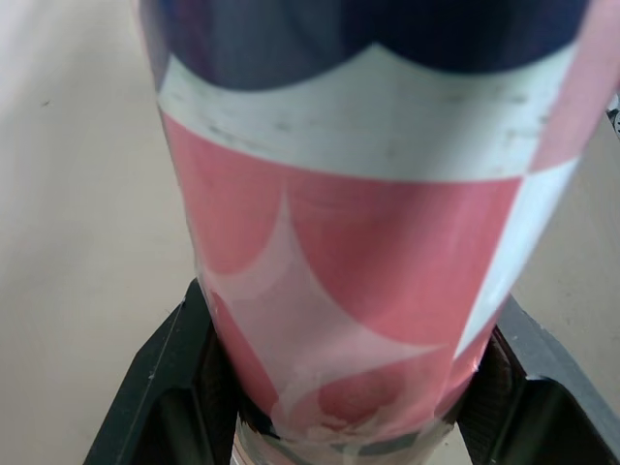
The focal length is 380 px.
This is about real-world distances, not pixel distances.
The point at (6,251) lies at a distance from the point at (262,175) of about 14 centimetres.
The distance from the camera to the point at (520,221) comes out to 6 centimetres.
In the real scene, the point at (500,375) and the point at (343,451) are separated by 3 centimetres, point to point.
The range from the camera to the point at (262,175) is 5 centimetres.
